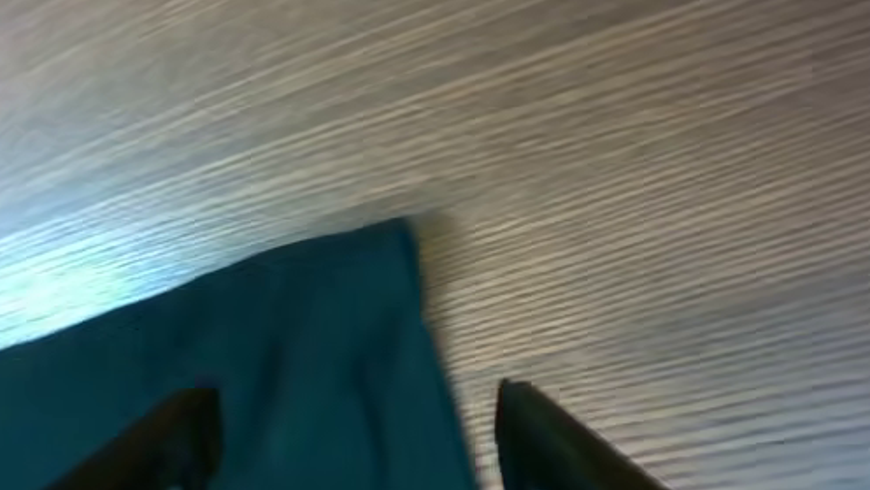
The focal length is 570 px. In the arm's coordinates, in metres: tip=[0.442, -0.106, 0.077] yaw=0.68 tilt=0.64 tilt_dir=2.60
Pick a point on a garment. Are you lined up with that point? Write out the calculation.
Garment: pixel (295, 329)
Spot straight below the gripper: (428, 354)
Offset right in the image ≈ -0.044 m
Offset up in the image ≈ 0.007 m
Image right, in the arm's axes = (cos(yaw), sin(yaw)) = (cos(0.68), sin(0.68)) = (0.778, 0.629)
Image up, in the arm's axes = (-sin(yaw), cos(yaw)) = (-0.629, 0.778)
Move = offset right × image right + offset up × image up = -0.044 × (0.778, 0.629) + 0.007 × (-0.629, 0.778) = (-0.039, -0.022) m
Goal = tip + move = (0.442, -0.106) + (-0.039, -0.022) = (0.403, -0.128) m
Distance to move = √((-0.039)² + (-0.022)²) = 0.045 m
Lined up (within 0.02 m)? 0.045 ≥ 0.02, so no
